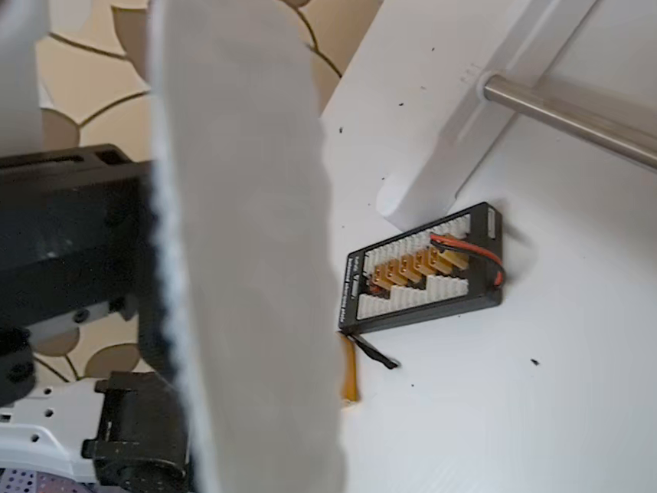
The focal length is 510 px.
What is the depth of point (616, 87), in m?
0.323
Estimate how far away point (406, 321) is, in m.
0.387
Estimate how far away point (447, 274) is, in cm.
35.8
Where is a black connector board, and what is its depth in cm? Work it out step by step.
Location: (420, 275)
Edge pixels: (410, 230), (429, 319)
Size in the image = √((429 - 410)² + (319 - 230)²) = 91 px
True size ≈ 7.0 cm
Depth = focal length · true size / size in the image = 510 · 7.0 / 91 = 39.2 cm
